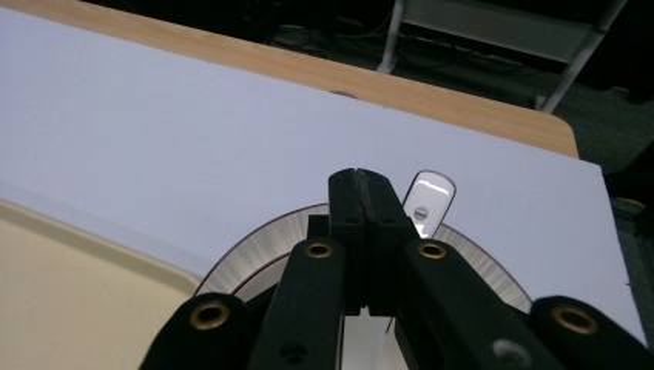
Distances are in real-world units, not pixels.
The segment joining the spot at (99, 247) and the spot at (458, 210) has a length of 9.7 in.
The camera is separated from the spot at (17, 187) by 9.4 in.
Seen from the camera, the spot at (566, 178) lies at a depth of 11.2 in.
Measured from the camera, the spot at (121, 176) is 10.0 in away.
